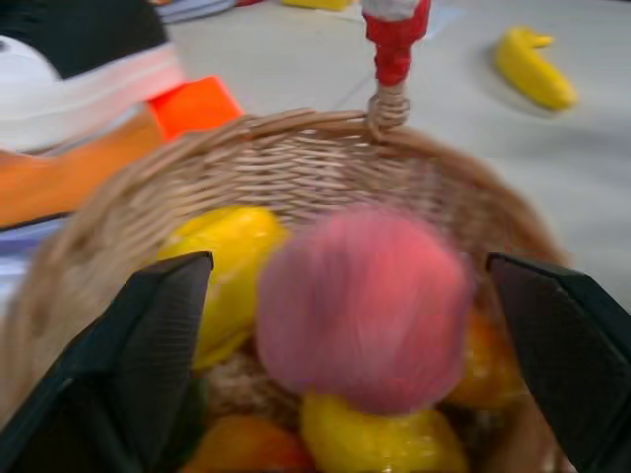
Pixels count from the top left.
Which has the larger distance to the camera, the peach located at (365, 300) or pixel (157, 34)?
pixel (157, 34)

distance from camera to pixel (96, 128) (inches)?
10.8 inches

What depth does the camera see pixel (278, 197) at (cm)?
22.7 centimeters

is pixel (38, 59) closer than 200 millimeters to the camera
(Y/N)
N

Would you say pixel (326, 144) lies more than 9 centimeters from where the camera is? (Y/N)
Y

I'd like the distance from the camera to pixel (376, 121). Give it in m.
0.186 meters

